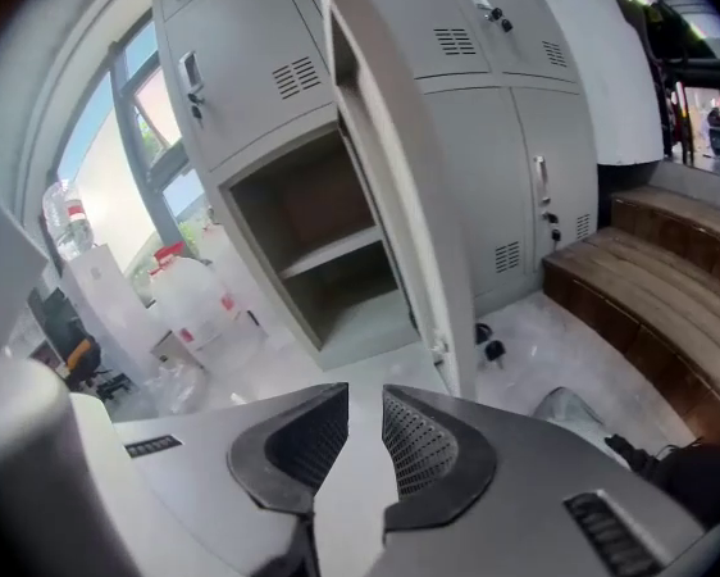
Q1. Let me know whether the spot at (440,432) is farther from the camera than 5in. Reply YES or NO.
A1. NO

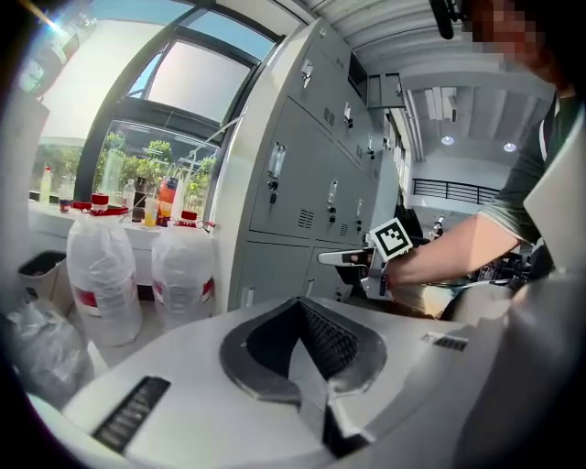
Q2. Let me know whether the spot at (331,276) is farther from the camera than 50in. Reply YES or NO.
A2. NO

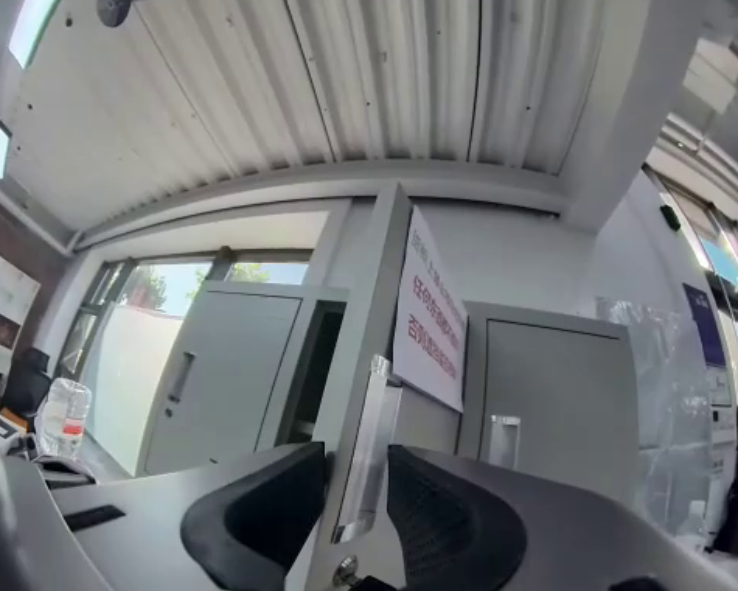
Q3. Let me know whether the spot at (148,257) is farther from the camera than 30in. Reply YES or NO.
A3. YES

